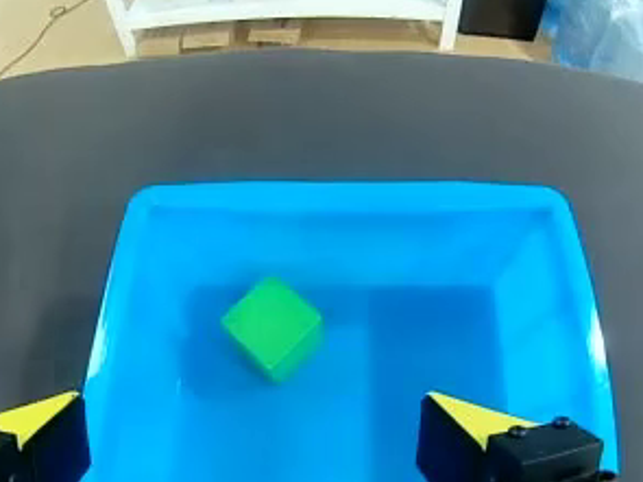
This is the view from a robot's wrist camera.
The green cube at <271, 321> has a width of 1.4 in.
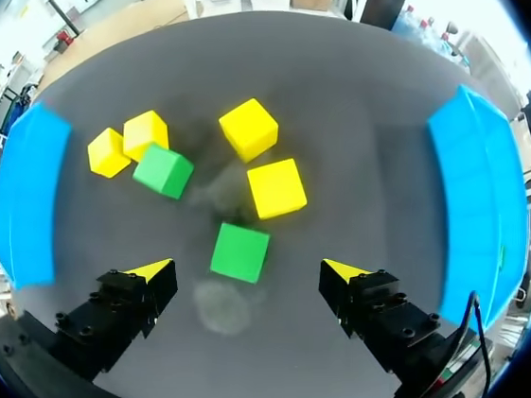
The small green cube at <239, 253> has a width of 1.1 in.
